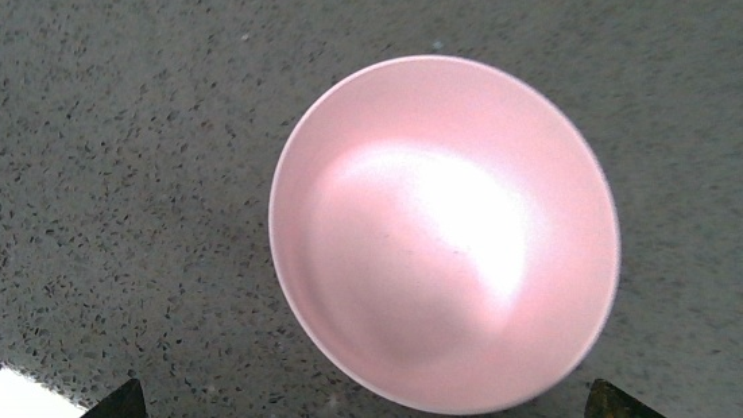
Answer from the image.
The bowl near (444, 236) lies roughly 13 cm from the fingertips.
